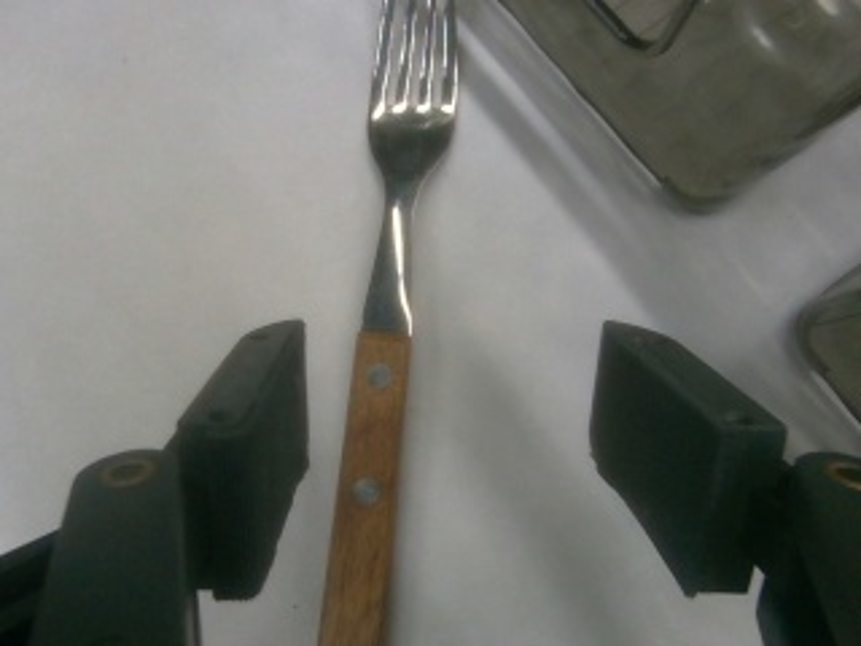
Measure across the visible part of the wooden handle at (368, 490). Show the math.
Actual size ≈ 1.3 cm
Edges: (340, 487), (397, 493)
Size in the image = √((397 - 340)² + (493 - 487)²) = 57 px
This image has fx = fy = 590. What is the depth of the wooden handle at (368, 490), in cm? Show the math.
Distance from the camera = focal length · actual size / size in the image = 590 · 1.3 / 57 = 13.5 cm
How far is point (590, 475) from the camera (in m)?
0.146
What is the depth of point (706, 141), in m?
0.126
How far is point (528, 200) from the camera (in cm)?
15.7
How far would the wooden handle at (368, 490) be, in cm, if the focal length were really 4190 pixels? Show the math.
Distance from the camera = focal length · actual size / size in the image = 4190 · 1.3 / 57 = 95.6 cm
